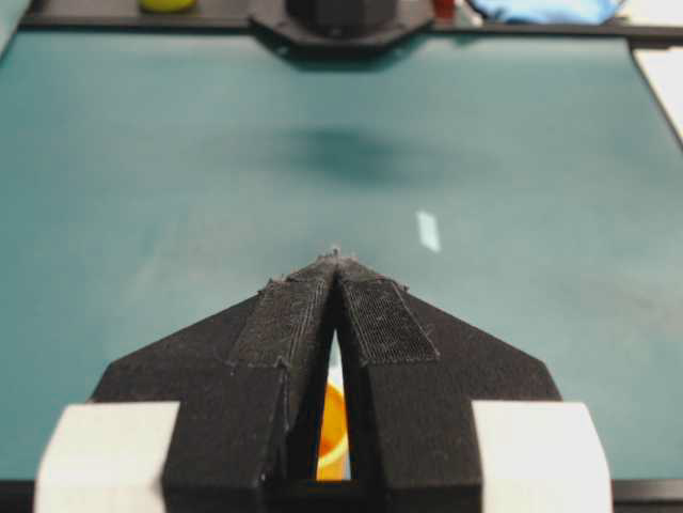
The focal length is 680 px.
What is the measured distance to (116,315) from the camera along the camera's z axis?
1.563 ft

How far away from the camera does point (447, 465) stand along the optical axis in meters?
0.059

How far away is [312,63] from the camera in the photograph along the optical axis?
75.3 centimetres

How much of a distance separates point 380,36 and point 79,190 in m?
0.372

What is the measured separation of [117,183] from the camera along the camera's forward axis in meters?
0.590

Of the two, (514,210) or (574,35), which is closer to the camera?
(514,210)

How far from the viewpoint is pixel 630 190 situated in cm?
59.7

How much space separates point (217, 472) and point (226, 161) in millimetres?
572

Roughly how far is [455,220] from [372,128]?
14.9 centimetres

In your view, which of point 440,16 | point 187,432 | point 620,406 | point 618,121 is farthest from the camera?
point 440,16

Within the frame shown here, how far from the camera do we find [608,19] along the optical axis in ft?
2.797

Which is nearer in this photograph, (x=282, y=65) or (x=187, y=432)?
(x=187, y=432)

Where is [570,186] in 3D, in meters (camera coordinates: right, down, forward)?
(0.214, -0.058, 0.601)

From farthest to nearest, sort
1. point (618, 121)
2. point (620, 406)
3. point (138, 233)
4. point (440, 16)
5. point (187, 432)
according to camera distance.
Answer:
point (440, 16) → point (618, 121) → point (138, 233) → point (620, 406) → point (187, 432)

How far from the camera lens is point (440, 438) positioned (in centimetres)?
6.2

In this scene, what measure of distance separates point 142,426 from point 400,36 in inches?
29.53

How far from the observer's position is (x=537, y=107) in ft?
2.291

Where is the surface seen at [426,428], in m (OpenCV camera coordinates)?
(0.009, 0.016, 0.063)

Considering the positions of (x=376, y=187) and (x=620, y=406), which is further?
(x=376, y=187)

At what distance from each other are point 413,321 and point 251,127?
0.593m

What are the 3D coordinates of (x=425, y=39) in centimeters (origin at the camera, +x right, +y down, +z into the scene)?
(11.3, -25.1, 80.0)

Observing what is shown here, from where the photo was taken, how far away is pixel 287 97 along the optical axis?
2.300 ft

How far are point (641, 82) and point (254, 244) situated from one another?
0.484 metres
